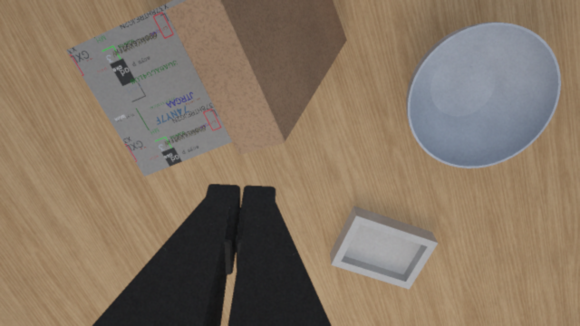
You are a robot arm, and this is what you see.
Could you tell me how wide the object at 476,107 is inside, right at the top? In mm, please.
126
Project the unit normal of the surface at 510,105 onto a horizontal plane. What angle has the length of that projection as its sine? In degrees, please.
44
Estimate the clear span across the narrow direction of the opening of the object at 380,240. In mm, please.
53
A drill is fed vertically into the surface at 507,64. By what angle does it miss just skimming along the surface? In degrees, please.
50
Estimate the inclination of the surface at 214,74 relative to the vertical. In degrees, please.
73
